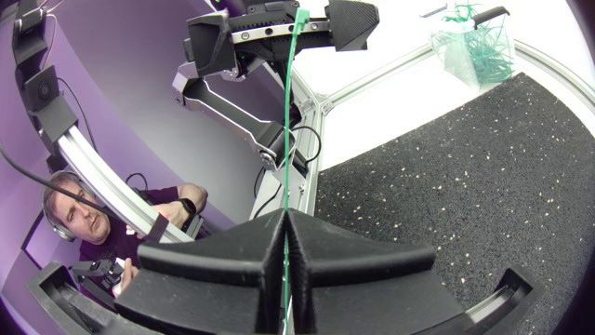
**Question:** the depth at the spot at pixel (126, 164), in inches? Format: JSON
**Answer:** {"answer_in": 38.0}

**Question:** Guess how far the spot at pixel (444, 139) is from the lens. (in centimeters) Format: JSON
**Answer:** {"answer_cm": 30.8}

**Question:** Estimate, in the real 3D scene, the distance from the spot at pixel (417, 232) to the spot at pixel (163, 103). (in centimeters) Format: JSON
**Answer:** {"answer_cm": 159.4}

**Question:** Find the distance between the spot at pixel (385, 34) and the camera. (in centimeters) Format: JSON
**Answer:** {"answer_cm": 58.6}

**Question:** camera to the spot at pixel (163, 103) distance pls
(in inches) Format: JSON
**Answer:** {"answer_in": 51.2}

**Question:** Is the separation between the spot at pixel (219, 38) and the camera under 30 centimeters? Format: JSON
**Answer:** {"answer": true}

